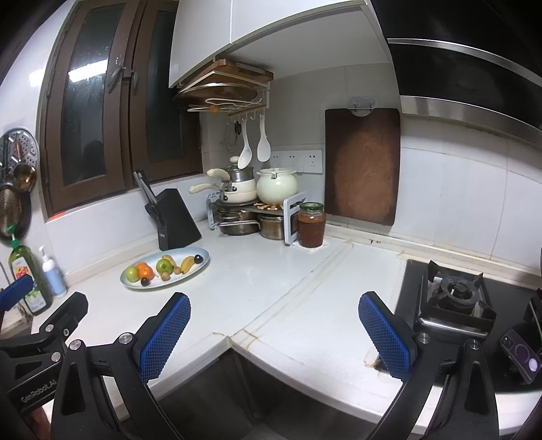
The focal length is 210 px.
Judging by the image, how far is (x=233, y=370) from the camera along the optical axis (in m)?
0.42

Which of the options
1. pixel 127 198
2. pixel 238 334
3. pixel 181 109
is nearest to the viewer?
pixel 238 334

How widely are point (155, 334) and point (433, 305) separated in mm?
460

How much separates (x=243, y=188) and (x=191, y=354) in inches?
25.05

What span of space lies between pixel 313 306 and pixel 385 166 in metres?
0.48

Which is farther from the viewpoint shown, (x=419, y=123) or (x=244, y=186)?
(x=244, y=186)

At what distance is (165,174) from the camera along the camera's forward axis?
2.655ft

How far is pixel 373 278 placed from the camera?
521mm

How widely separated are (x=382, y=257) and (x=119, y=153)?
1.01 meters

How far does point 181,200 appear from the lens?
722mm

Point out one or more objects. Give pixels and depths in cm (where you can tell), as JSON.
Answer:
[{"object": "gas burner", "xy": [454, 298]}, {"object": "oval pale plate", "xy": [200, 262], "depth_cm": 63.8}]

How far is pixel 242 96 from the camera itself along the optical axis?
2.004 feet

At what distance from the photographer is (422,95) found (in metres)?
0.35

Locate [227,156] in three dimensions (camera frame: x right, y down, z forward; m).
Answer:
(-0.223, -0.368, 0.940)

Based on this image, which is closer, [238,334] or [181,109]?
[238,334]

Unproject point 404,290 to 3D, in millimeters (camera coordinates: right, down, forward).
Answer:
(337, 147, 450)

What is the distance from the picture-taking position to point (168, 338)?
7.9 cm

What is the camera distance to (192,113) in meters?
0.82
